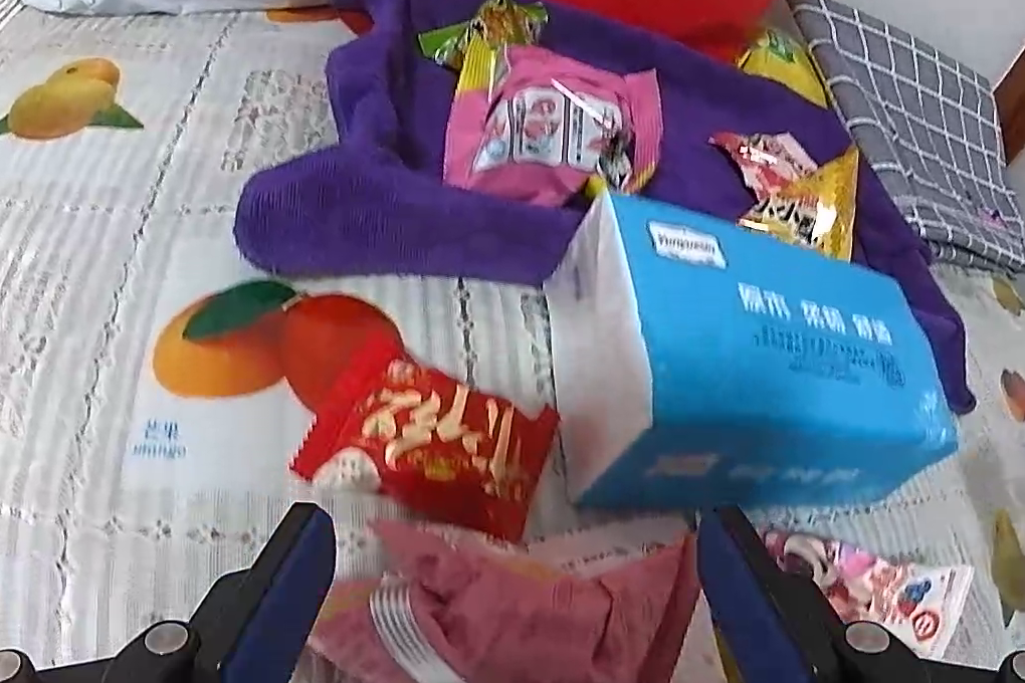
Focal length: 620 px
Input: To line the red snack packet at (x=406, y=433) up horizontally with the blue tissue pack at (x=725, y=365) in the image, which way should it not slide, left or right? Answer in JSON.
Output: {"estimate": "left"}
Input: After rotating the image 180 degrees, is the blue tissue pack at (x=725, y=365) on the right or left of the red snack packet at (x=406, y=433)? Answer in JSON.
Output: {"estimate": "left"}
